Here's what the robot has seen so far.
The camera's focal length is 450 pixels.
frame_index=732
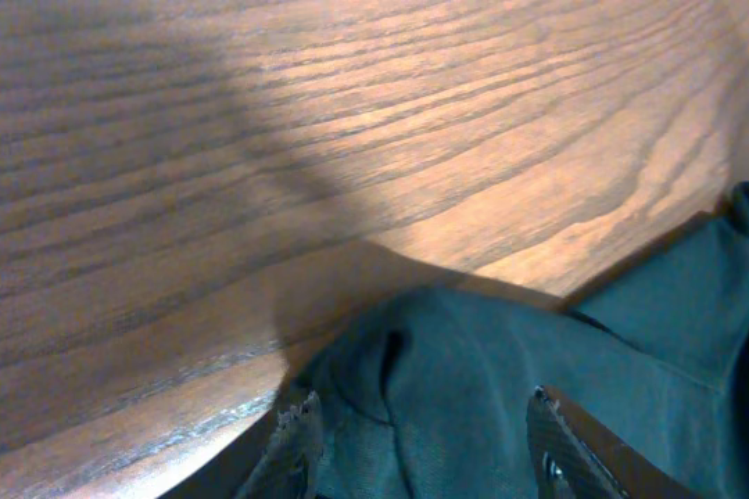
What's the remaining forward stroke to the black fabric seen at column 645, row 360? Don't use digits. eighty millimetres
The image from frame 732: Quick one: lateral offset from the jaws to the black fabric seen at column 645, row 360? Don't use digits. right: ninety-four millimetres
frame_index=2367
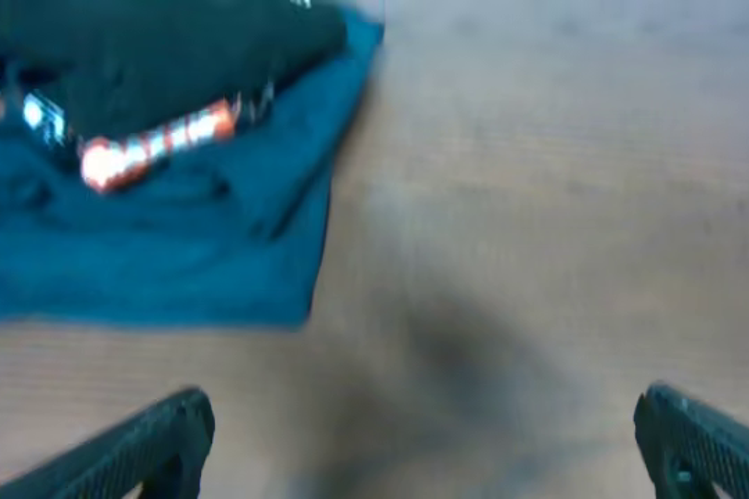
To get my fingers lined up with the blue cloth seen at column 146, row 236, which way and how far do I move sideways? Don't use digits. left: one hundred sixty-five millimetres
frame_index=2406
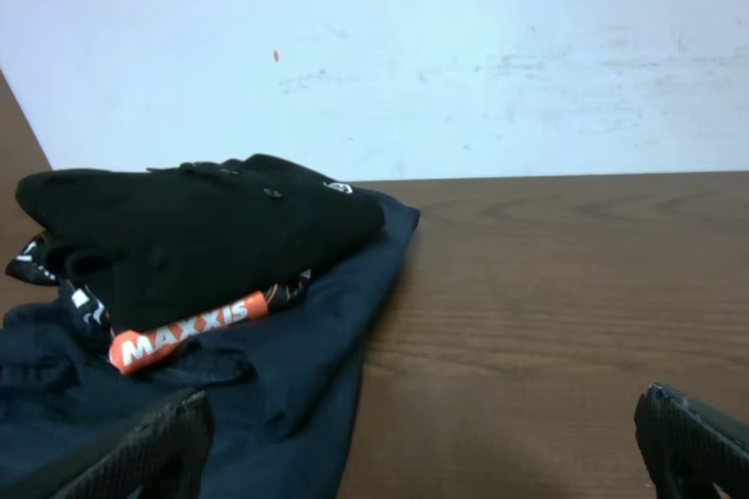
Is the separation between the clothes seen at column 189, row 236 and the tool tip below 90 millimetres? no
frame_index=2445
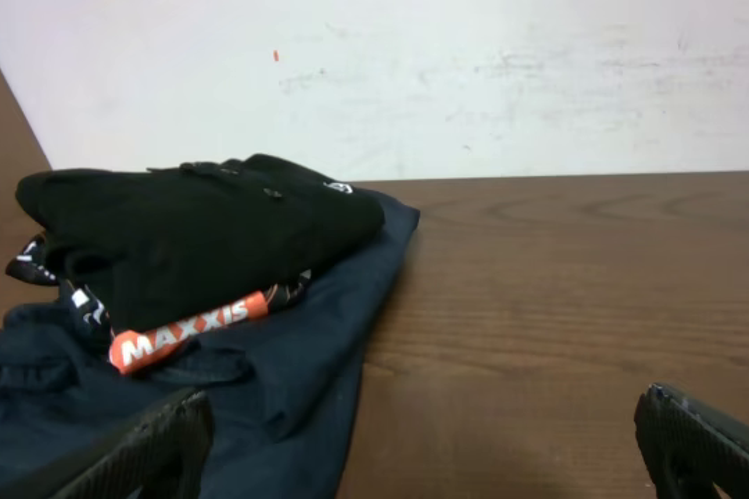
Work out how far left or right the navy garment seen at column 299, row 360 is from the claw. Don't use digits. left: sixty-eight millimetres
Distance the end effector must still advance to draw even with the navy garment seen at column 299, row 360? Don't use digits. one hundred twenty-two millimetres
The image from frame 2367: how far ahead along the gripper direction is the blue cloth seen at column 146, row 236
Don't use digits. one hundred sixty-nine millimetres
